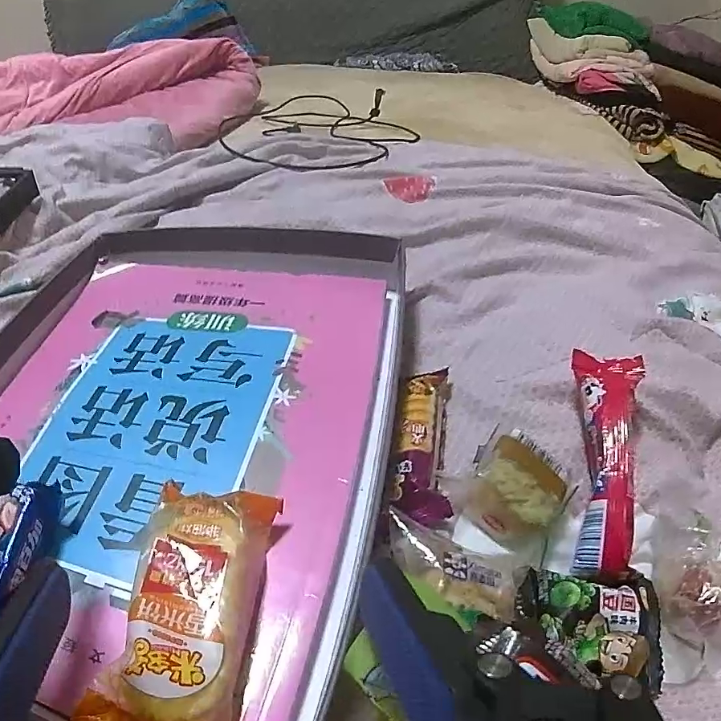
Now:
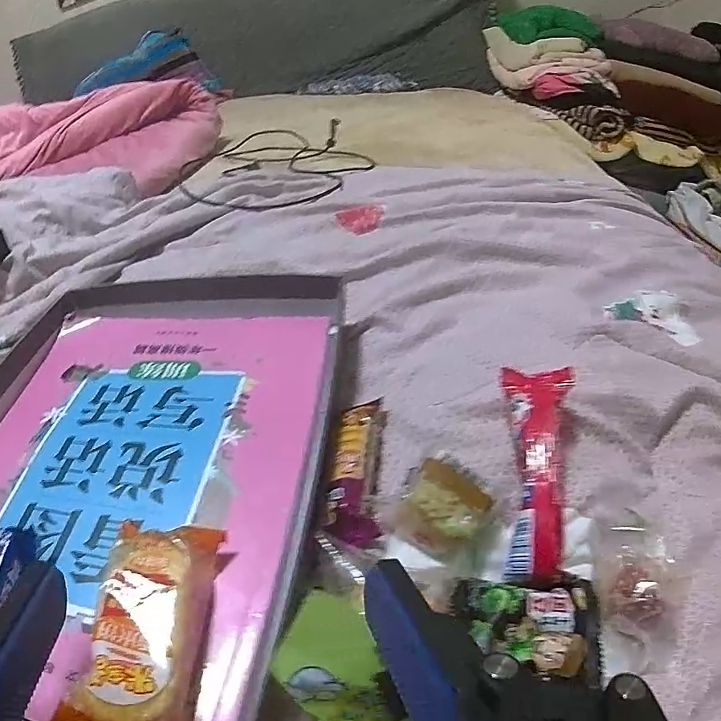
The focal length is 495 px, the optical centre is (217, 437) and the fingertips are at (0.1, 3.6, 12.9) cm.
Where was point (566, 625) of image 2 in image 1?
[633, 626]
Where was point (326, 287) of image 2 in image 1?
[384, 248]
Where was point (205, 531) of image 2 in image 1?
[258, 499]
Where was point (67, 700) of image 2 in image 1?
[97, 688]
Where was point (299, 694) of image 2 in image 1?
[373, 692]
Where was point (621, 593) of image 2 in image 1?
[685, 596]
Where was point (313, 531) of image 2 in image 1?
[382, 506]
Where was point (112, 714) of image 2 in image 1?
[153, 708]
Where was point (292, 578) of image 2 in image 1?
[358, 557]
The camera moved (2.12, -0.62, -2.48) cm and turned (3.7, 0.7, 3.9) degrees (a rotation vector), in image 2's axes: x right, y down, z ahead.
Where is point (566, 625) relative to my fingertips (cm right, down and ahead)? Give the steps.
Match in image 1: (633, 626)
Lens distortion: too large to triangulate
Depth ≈ 14.4 cm
Right of the camera ≈ 13.4 cm
Down from the camera ≈ 7.2 cm
Offset = (right, down, depth) − fingertips = (13.4, 7.2, 14.4) − (0.1, 3.6, 12.9) = (13.3, 3.6, 1.5) cm
Between the fingers? no
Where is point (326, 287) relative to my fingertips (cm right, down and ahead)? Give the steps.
Match in image 1: (384, 248)
Lens distortion: too large to triangulate
Depth ≈ 31.9 cm
Right of the camera ≈ 7.4 cm
Down from the camera ≈ -10.2 cm
Offset = (right, down, depth) − fingertips = (7.4, -10.2, 31.9) − (0.1, 3.6, 12.9) = (7.3, -13.8, 19.0) cm
Between the fingers? no
